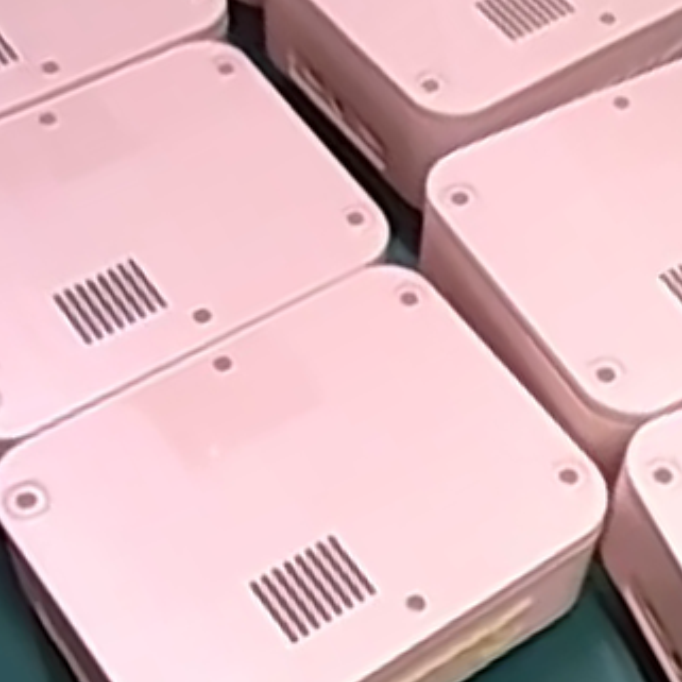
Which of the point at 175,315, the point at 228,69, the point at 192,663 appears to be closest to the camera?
the point at 192,663

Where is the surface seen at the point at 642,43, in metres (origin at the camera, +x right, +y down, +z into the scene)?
(0.089, -0.088, 0.469)

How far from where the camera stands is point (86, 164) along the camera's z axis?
44.6 centimetres

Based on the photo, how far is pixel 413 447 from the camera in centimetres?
40.1

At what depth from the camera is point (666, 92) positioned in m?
0.454

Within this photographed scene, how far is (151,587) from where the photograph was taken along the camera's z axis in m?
0.370

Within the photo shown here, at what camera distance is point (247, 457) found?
1.302 feet

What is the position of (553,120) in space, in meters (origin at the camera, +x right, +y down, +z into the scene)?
(0.060, -0.062, 0.450)

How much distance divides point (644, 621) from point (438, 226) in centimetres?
12.3

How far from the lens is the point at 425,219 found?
0.442 m

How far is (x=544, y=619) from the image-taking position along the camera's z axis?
40.4cm

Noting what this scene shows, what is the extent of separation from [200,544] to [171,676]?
0.110 ft

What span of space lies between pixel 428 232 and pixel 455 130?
0.029m

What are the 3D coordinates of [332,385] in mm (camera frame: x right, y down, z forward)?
(-2, 12, 413)

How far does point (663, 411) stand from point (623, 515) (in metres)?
0.028

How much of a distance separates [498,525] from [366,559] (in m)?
0.033

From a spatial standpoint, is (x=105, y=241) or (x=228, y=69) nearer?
(x=105, y=241)

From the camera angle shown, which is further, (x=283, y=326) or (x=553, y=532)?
(x=283, y=326)

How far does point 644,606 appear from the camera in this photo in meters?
0.390

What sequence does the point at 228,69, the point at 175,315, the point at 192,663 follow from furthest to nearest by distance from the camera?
the point at 228,69 > the point at 175,315 > the point at 192,663

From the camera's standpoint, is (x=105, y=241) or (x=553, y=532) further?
(x=105, y=241)

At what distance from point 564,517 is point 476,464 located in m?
0.026

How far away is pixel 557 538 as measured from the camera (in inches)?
15.06
